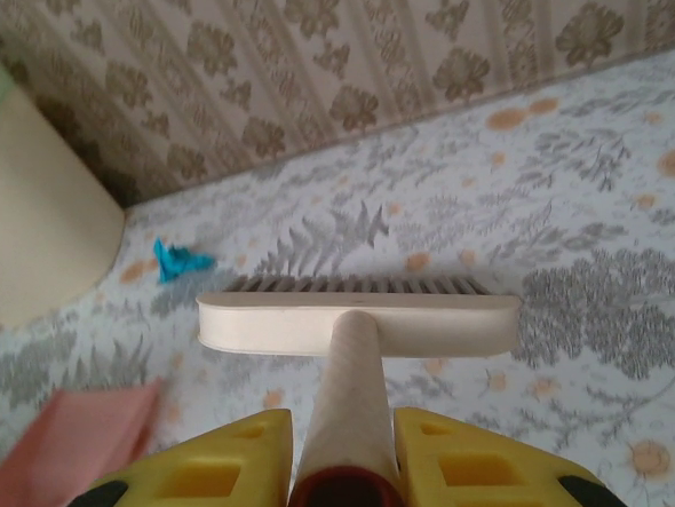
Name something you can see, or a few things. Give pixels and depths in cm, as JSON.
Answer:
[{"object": "brush handle", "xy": [350, 374], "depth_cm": 11.4}]

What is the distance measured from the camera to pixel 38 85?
2.052 feet

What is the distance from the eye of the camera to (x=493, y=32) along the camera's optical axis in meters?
0.510

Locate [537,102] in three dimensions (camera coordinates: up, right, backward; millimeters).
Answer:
(167, 221, -494)

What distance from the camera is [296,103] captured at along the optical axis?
23.76 inches

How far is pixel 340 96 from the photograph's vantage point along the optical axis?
1.934 feet

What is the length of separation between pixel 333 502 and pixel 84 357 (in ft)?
1.760

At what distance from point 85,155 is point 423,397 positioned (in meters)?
0.661

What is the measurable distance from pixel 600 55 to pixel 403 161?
25.8 cm

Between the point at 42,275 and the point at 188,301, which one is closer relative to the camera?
the point at 188,301

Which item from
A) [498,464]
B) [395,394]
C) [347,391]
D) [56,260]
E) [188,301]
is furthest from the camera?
[56,260]

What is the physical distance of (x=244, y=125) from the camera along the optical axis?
63.9 centimetres

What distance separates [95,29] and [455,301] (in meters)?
0.590

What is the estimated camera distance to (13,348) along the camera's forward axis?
23.12 inches

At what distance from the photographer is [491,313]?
196 millimetres

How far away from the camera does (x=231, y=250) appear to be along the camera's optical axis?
0.538m

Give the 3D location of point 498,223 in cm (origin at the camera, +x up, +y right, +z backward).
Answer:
(2.7, 14.5, -40.3)

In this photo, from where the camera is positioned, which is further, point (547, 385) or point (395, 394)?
point (395, 394)
